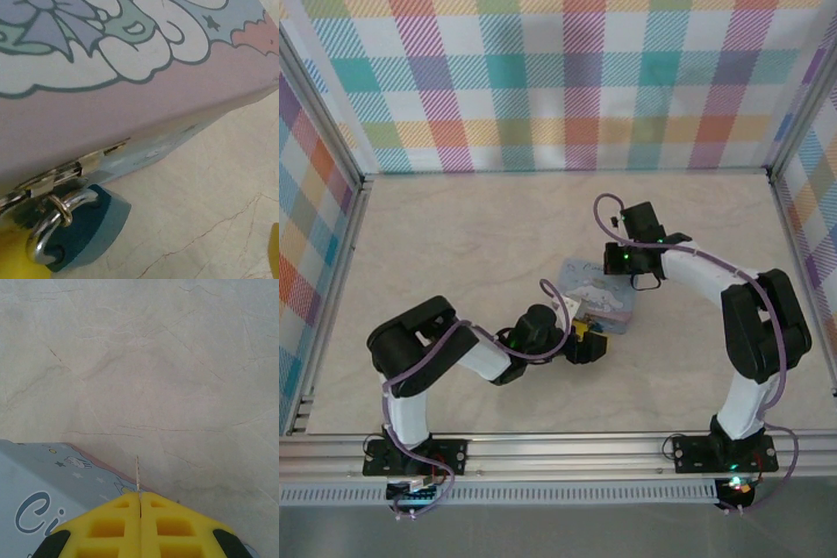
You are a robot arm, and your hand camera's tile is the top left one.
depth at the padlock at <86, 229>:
91 millimeters
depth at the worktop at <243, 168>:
181 millimeters
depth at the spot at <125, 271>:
120 millimeters
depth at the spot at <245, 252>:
154 millimeters
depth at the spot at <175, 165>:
155 millimeters
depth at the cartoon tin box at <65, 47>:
53 millimeters
